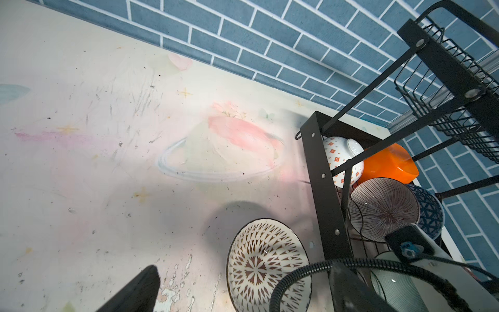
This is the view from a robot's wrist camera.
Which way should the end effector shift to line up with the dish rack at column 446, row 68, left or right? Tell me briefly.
Should be right.

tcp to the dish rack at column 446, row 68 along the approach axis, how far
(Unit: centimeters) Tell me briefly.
Around 16 cm to go.

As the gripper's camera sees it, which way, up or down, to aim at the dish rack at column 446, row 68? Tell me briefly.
Up, in its own frame.

